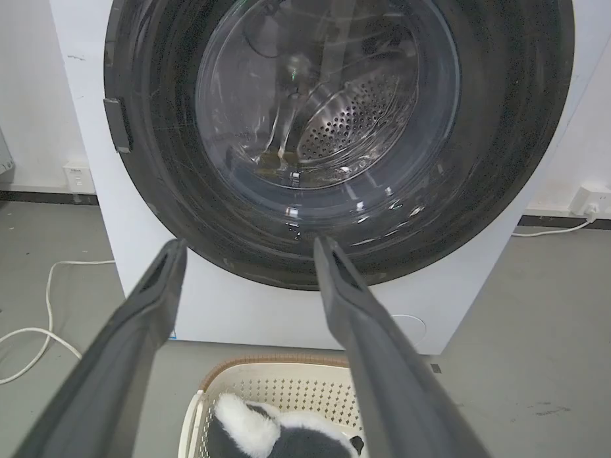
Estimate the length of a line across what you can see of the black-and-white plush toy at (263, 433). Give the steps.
True span ≈ 18.0 cm
Edge pixels: (208, 433), (343, 433)
Apparent span = 343 − 208 = 135 px
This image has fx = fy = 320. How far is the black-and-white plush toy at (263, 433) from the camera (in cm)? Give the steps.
Distance from the camera = focal length × true span / apparent span = 320 × 18.0 / 135 = 42.7 cm
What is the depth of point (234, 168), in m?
0.453
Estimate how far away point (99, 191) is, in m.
0.449
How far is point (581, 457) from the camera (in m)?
0.492
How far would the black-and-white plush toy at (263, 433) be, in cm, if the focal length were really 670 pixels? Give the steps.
Distance from the camera = focal length × true span / apparent span = 670 × 18.0 / 135 = 89.3 cm
